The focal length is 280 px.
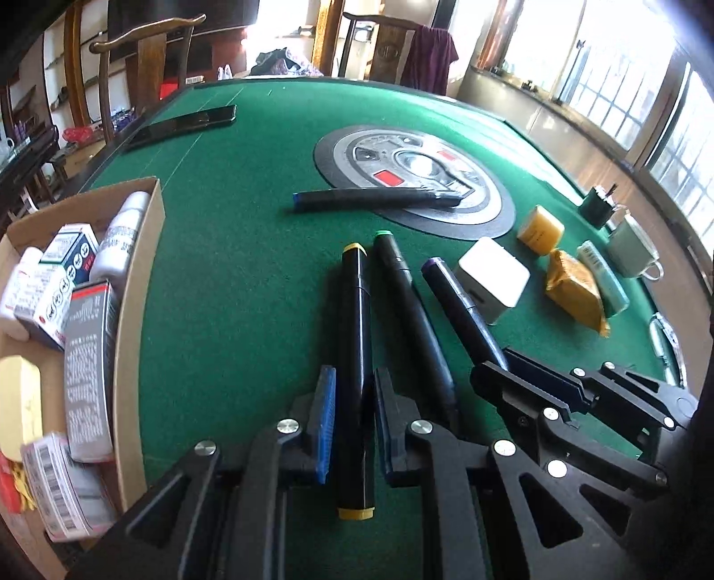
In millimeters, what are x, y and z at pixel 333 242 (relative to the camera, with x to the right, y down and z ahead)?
(-14, -40, 183)

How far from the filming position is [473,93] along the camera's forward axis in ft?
4.643

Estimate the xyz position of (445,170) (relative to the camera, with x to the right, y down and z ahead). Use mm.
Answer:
(103, -149, 275)

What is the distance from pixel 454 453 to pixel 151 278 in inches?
7.41

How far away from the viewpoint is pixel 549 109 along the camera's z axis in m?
0.913

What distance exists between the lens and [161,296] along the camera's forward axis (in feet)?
0.456

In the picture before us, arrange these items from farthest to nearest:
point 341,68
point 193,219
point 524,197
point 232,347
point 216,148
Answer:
point 341,68
point 524,197
point 216,148
point 193,219
point 232,347

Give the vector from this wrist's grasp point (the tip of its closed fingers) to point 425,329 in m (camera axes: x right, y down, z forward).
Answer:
(0.038, -0.020, 0.011)

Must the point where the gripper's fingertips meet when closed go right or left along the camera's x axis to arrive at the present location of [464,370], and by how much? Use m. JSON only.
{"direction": "right", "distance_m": 0.063}

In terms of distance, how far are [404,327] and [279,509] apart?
0.115m

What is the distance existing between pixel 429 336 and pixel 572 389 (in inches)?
3.21

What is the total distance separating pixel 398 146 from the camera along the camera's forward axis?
0.289m

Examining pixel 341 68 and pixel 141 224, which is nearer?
pixel 141 224

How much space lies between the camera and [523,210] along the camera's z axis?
0.880ft

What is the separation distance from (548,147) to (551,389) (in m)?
1.561

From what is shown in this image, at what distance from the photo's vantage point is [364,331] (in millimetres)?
132

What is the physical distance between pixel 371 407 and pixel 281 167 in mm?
218

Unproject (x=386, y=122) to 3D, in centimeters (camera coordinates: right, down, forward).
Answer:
(4.6, -26.0, 33.7)

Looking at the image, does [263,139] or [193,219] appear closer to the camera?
[193,219]

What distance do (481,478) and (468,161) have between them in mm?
361

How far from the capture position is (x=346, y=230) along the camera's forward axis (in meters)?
0.191

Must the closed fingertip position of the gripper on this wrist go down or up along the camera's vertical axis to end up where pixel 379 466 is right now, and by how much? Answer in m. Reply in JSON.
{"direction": "down", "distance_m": 0.041}

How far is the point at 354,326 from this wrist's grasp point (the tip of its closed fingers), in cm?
2.3

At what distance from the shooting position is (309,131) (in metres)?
0.282

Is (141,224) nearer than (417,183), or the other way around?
(141,224)

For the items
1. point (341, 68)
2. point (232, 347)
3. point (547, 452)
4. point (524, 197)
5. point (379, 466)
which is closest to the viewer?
point (547, 452)

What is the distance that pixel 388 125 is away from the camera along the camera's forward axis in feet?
1.080
